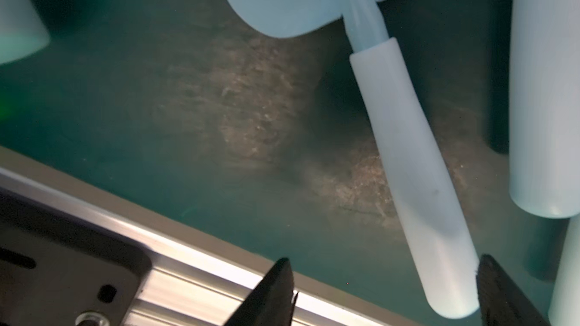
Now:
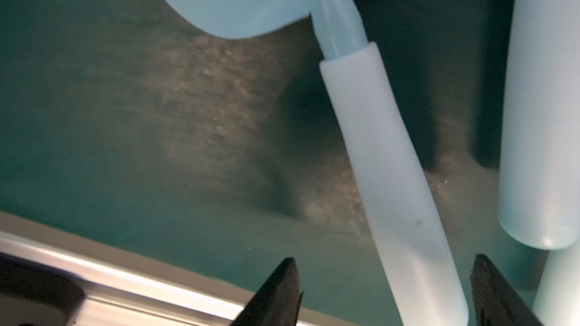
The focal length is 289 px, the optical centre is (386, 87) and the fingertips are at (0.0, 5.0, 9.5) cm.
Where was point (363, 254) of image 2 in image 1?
[388, 235]
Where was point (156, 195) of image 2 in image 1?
[214, 175]
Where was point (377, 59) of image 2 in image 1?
[397, 51]
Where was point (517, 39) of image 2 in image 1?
[517, 29]
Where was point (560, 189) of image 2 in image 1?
[563, 164]
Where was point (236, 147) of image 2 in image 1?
[279, 132]
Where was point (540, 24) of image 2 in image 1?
[535, 16]
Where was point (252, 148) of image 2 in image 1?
[292, 133]
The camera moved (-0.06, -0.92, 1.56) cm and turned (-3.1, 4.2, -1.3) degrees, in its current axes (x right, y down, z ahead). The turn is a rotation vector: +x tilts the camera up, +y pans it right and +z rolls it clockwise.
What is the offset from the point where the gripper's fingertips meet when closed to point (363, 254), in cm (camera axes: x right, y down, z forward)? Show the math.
In image 1: (388, 235)
Lens distortion: small
Corrected for the turn = (388, 235) rotated by (3.1, -4.2, 1.3) degrees = (364, 216)
Disparity in y = 216 − 254 = -38 px
Pixels from centre = 216 − 87 = 129 px
Depth = (focal length × move down − pixels from centre × move ahead) / disparity = (289 × (-0.92) − 129 × 1.56) / (-38) = (-265.88 − 201.24) / (-38) = -467.12 / (-38) = 12.3 cm
Right of the camera ≈ -1.0 cm
Down from the camera ≈ 6.6 cm
From the fingertips = (right, down, depth) − fingertips = (-1.0, 6.6, 12.3) − (0.0, 5.0, 9.5) = (-1.0, 1.6, 2.8) cm
Is that point where the fingertips would close? no
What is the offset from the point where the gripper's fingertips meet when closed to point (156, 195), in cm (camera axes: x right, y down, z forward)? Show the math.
In image 1: (214, 175)
Lens distortion: small
Corrected for the turn = (214, 175) rotated by (3.1, -4.2, 1.3) degrees = (185, 158)
Disparity in y = 158 − 195 = -37 px
Pixels from centre = 158 − 87 = 71 px
Depth = (focal length × move down − pixels from centre × move ahead) / disparity = (289 × (-0.92) − 71 × 1.56) / (-37) = (-265.88 − 110.76) / (-37) = -376.64 / (-37) = 10.2 cm
Right of the camera ≈ -8.1 cm
Down from the camera ≈ 3.5 cm
From the fingertips = (right, down, depth) − fingertips = (-8.1, 3.5, 10.2) − (0.0, 5.0, 9.5) = (-8.1, -1.5, 0.7) cm
Is that point where the fingertips would close? no
